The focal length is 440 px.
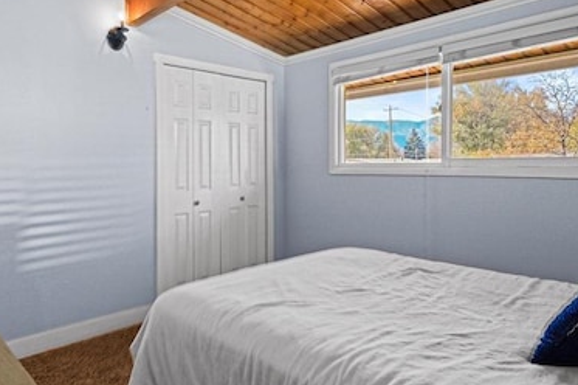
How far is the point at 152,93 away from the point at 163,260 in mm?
1317

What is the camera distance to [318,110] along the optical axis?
162 inches

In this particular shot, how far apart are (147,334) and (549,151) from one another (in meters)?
2.64

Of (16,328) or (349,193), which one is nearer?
(16,328)

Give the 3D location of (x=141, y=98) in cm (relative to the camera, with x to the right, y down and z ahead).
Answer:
(-113, -72, 319)

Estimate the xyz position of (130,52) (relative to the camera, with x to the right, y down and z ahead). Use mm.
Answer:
(-1189, -1053, 3095)

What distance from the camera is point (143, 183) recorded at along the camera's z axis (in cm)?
324

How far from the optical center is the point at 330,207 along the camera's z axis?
13.3ft

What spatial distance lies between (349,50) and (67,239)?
2.74 meters

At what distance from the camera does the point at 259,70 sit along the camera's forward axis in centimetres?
412

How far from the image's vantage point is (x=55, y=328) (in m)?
2.74

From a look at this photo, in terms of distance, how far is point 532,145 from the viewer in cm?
306

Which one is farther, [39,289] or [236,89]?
[236,89]

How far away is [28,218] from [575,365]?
272 cm

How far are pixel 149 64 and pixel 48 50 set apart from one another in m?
0.77

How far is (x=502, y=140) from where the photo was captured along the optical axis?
10.4ft

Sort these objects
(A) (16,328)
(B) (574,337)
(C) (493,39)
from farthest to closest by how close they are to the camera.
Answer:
(C) (493,39) → (A) (16,328) → (B) (574,337)

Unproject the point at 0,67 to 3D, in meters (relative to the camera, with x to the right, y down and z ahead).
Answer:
(-1.76, -0.76, 2.41)

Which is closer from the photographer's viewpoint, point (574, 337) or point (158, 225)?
point (574, 337)

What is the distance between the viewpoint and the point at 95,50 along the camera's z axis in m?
2.88

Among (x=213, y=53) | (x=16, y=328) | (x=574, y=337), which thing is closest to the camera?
(x=574, y=337)

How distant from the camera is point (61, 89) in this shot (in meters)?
2.71

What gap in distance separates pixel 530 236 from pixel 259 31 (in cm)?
253
